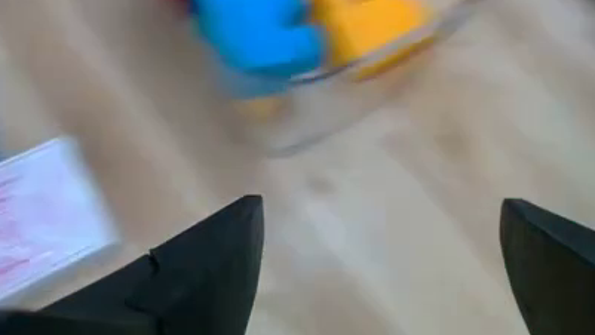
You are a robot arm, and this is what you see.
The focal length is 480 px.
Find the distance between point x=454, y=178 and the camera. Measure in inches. About 12.0 inches.
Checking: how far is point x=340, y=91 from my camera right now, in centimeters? About 31.7 centimeters from the camera.
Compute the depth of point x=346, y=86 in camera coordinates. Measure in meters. Point x=346, y=86 sits about 0.320 meters away.
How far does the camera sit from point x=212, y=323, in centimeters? I'd estimate 7.9 centimeters.
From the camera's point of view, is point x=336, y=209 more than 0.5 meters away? No
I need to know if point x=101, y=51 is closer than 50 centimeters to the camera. Yes
